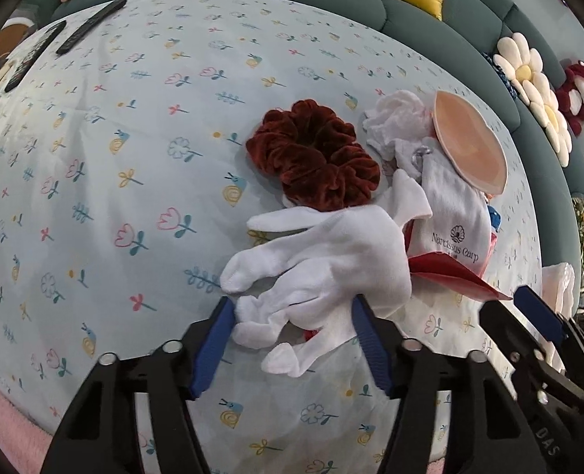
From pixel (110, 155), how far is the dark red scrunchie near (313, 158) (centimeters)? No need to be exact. approx. 14 cm
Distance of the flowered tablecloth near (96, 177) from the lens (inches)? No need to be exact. approx. 5 in
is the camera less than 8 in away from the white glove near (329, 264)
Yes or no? yes
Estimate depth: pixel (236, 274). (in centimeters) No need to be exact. approx. 12 cm
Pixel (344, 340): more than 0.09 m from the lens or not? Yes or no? yes
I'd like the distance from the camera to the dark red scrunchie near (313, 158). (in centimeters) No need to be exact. approx. 14 cm
